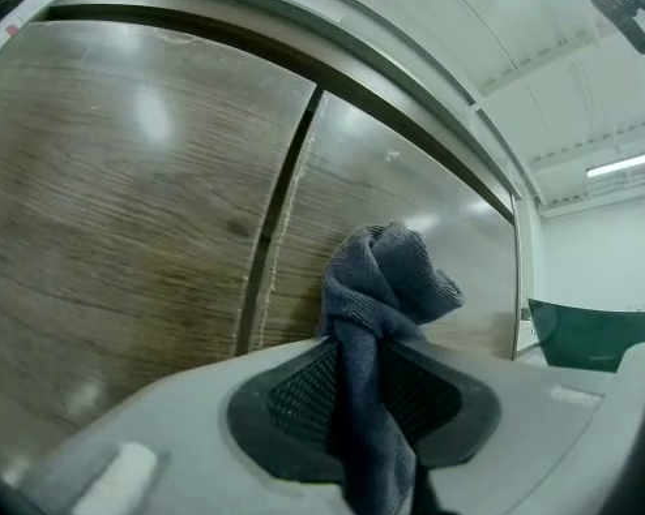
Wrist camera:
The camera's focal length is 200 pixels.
depth to the point at (204, 240) (mm): 90
the point at (381, 172)-the point at (515, 267) closer to camera: point at (381, 172)
true distance the point at (515, 267) to the point at (381, 172) (mm): 286
lens-to-point at (375, 161) distance (mm): 130
estimated depth of the point at (233, 299) (mm): 93
the point at (230, 210)-to-point at (316, 88) depth gap (mm): 26
true distance the point at (375, 161) to the point at (204, 240) (mm): 121
